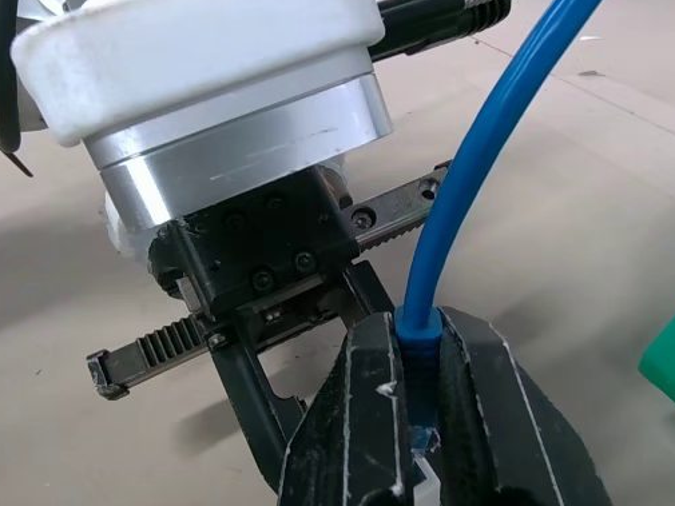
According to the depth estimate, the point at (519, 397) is 3 inches from the camera.
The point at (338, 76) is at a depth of 3 inches.
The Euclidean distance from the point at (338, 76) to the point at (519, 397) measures 2 inches.
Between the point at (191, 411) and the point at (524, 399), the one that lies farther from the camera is the point at (191, 411).
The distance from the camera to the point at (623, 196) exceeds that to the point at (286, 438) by 4 inches.
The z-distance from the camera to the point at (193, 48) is 3 inches.
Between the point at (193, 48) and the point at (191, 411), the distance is 5 inches.
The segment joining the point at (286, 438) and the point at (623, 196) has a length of 7 inches.
